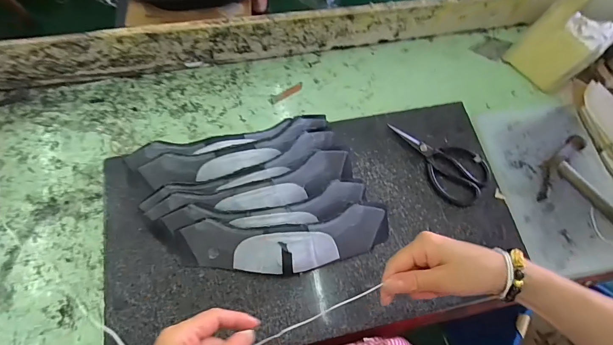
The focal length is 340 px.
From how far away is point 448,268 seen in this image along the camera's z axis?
1.049 ft

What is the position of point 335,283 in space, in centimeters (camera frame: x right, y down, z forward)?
(4.4, 16.4, 50.1)

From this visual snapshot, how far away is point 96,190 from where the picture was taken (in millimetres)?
563

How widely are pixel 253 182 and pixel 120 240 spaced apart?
220 millimetres

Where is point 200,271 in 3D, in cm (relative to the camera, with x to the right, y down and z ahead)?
(-15.6, 14.5, 49.7)

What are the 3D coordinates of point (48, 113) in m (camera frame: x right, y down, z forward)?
(-0.466, -0.107, 0.612)

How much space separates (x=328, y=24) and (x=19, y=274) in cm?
65.0

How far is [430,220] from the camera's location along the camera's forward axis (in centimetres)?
54.5

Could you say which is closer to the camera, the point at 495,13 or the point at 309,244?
the point at 309,244

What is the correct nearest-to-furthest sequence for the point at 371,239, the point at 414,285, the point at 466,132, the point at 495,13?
the point at 414,285
the point at 371,239
the point at 466,132
the point at 495,13

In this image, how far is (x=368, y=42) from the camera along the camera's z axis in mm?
700

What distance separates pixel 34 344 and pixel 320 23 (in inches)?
26.62

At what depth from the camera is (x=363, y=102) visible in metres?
0.66

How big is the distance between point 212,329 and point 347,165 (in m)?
0.33

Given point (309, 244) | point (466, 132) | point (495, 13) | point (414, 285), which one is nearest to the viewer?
point (414, 285)

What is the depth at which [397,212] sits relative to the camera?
0.55 m

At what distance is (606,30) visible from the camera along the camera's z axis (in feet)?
1.98

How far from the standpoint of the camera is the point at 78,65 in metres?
0.60

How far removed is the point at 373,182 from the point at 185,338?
0.37 m

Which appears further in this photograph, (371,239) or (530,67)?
(530,67)

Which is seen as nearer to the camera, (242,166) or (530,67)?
(242,166)

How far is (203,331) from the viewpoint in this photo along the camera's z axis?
300 mm

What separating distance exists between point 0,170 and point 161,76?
1.006ft
